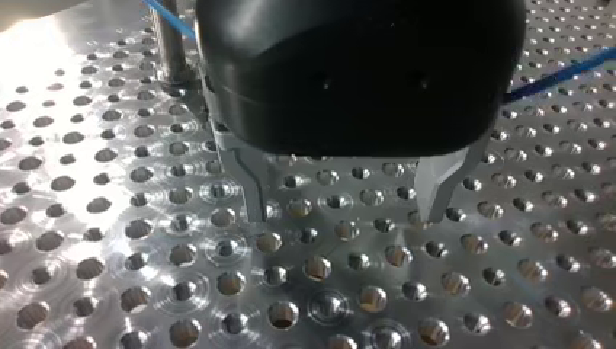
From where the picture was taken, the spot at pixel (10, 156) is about 7 inches away.
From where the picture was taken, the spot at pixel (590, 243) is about 6 inches away.
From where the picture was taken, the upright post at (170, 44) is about 8 inches away.
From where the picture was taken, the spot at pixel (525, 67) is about 10 inches away.
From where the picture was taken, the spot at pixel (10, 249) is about 6 inches away.
